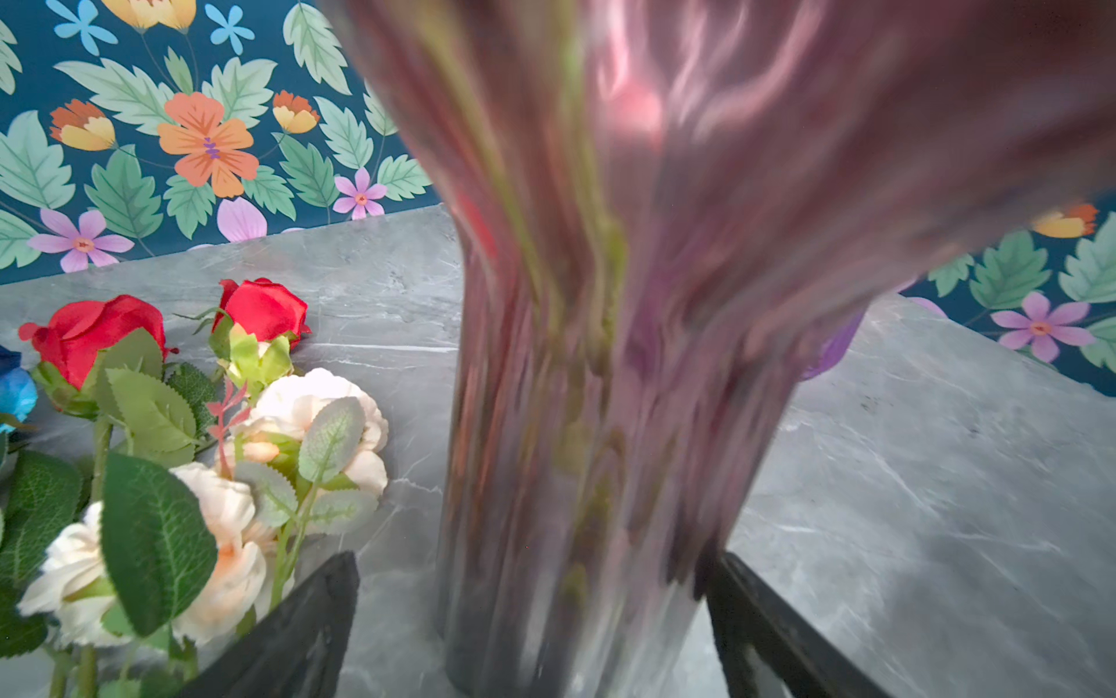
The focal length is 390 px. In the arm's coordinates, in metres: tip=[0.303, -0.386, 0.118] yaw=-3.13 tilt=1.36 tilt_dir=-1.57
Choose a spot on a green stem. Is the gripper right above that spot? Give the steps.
Green stem: at (102, 427)
Going straight down, the gripper lands at: (514, 697)
Gap right in the picture ≈ -0.213 m
Gap up in the picture ≈ 0.091 m
Picture right, in the arm's axes = (cos(yaw), sin(yaw)) = (cos(-3.13), sin(-3.13)) = (-1.000, -0.012)
Picture up, in the arm's axes = (-sin(yaw), cos(yaw)) = (0.012, -1.000)
Move = gap right · picture right + gap up · picture up = -0.213 · (-1.000, -0.012) + 0.091 · (0.012, -1.000) = (0.214, -0.088) m
Target = tip + move = (0.303, -0.386) + (0.214, -0.088) = (0.517, -0.474) m
Distance to move = √(0.214² + (-0.088)²) = 0.231 m
Lined up (within 0.02 m)? 0.231 ≥ 0.02, so no
